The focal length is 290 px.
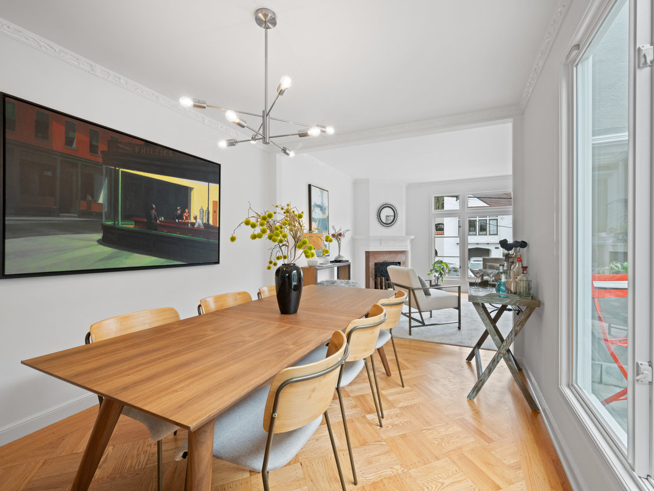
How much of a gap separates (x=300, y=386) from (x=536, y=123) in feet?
8.38

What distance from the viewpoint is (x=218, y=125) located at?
329 centimetres

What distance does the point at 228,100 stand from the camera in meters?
2.84

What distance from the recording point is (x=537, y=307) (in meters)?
2.13

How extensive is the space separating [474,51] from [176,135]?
2.64 meters

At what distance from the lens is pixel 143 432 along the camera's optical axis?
6.28 ft

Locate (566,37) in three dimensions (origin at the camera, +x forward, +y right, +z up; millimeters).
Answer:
(1557, 1323, 1146)

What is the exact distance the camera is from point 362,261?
21.4 ft

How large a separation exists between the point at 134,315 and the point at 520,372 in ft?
10.1

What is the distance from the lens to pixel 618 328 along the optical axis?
1078 millimetres

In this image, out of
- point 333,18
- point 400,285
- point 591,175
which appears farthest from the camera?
point 400,285

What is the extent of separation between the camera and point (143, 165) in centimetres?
256

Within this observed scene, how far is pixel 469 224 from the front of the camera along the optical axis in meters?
6.65

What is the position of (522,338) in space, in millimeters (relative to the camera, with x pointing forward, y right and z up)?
(2729, 1884, -891)

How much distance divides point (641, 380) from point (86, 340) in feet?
6.99

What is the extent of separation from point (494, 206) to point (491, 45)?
17.1 ft

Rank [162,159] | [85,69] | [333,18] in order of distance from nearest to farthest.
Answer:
1. [333,18]
2. [85,69]
3. [162,159]

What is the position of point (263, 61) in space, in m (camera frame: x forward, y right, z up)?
(2.22, -0.47, 1.37)

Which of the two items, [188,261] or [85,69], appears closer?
[85,69]

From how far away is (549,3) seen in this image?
1601mm

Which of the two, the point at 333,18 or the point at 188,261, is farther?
the point at 188,261

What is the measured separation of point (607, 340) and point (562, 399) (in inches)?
24.4

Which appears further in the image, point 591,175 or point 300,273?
point 300,273
